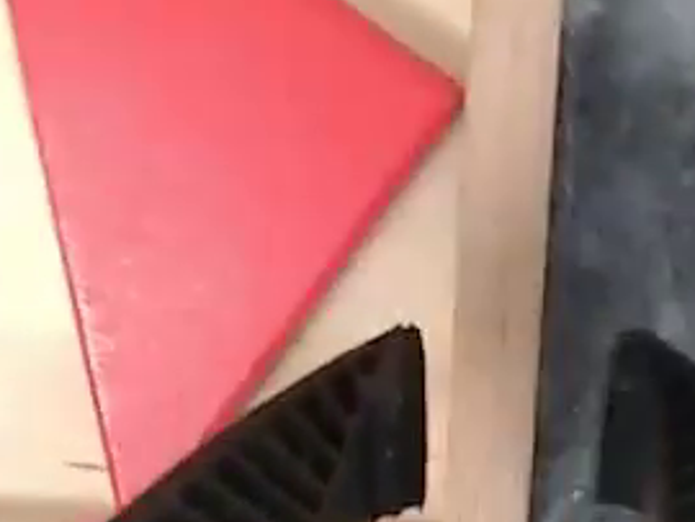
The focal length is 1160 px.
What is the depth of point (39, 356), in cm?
15.0
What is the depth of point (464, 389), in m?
0.14
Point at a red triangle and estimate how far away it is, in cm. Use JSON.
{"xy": [230, 122], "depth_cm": 14.1}
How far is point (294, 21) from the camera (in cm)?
13.9
